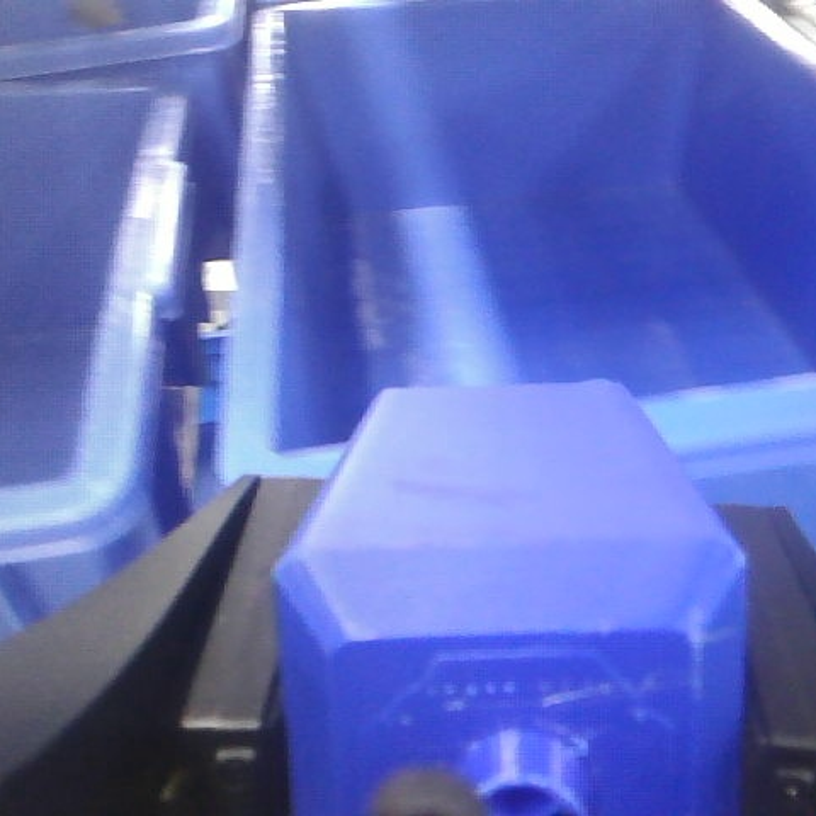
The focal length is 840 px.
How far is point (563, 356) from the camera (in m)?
0.574
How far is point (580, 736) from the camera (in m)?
0.070
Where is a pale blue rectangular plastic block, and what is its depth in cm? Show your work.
Location: (512, 582)
Edge pixels: (279, 599), (743, 599)
Apparent span = 743 − 279 = 464 px
True span ≈ 4.0 cm
Distance from the camera = focal length × true span ÷ apparent span = 840 × 4.0 ÷ 464 = 7.2 cm
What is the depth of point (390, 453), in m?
0.095
